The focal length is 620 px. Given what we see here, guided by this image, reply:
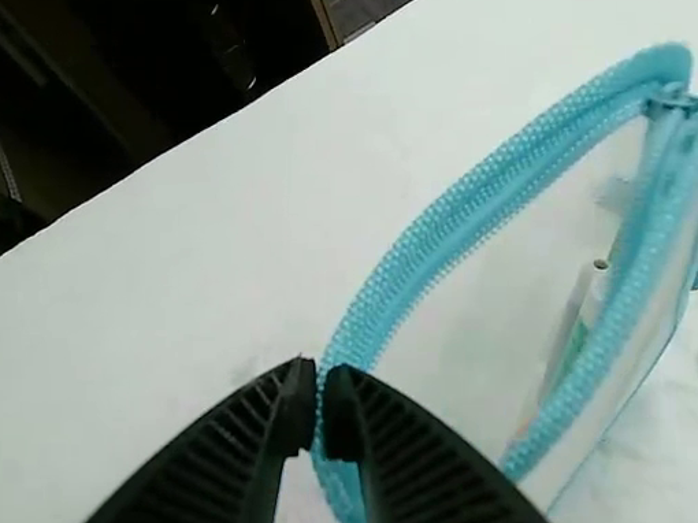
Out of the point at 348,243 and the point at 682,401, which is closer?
the point at 682,401

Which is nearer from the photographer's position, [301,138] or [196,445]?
[196,445]

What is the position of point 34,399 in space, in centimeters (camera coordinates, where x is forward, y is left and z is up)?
(42.9, 21.8, -9.5)

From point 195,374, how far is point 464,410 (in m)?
0.175

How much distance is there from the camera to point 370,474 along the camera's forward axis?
0.325 feet

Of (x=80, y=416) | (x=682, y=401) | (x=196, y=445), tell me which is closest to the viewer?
(x=196, y=445)

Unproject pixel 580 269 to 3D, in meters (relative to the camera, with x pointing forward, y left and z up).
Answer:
(0.355, -0.133, -0.004)

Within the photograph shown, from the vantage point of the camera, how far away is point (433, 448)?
0.335ft

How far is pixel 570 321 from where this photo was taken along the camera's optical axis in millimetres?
341

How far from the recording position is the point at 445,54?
0.465m

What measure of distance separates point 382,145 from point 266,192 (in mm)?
91

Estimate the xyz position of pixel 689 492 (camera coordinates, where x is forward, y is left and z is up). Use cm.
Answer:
(28.0, -15.6, -10.6)

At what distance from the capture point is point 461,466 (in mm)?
96

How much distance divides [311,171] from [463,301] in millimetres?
156

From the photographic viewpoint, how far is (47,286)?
0.478 metres

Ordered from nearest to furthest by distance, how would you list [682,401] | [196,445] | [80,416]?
[196,445] → [682,401] → [80,416]

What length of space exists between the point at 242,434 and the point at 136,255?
0.386m

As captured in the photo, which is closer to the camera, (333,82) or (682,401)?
(682,401)

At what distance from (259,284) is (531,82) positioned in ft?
0.757

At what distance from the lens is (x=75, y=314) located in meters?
0.455

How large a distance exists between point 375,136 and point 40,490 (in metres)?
0.325

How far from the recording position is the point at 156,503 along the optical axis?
88mm

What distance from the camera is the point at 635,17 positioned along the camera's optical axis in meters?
0.426
